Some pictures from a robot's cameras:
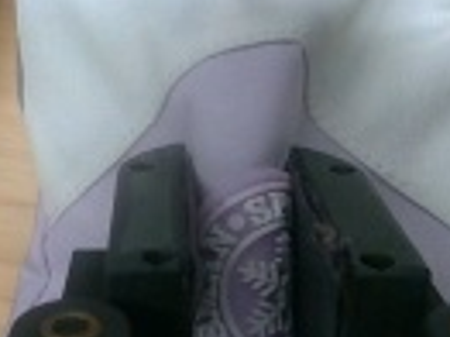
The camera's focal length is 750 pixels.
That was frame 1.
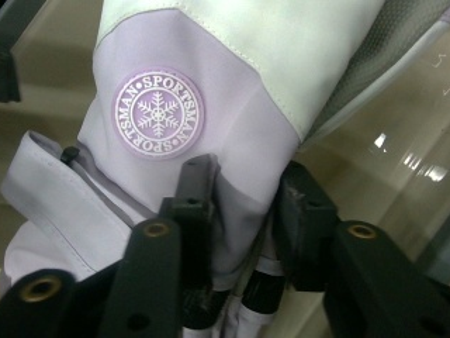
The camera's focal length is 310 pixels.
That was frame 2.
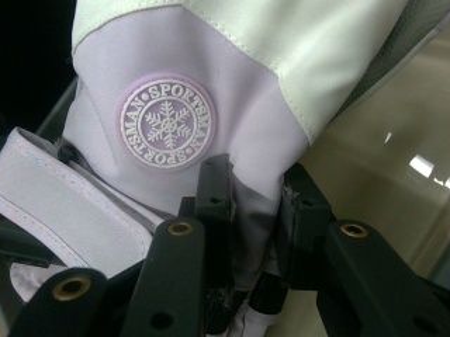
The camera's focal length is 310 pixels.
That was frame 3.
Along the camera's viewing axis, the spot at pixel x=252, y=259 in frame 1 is 94 mm out.
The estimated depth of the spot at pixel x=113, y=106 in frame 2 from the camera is 87 mm.
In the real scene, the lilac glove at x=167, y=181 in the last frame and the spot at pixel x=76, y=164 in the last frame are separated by 33 mm, point to point.
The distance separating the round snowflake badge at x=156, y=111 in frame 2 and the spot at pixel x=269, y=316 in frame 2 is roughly 69 mm.
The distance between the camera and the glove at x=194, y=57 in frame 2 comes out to 85 mm.
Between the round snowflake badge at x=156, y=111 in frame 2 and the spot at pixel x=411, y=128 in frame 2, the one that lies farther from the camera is the spot at pixel x=411, y=128 in frame 2.
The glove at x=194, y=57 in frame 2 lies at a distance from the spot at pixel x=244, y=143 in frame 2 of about 28 mm.
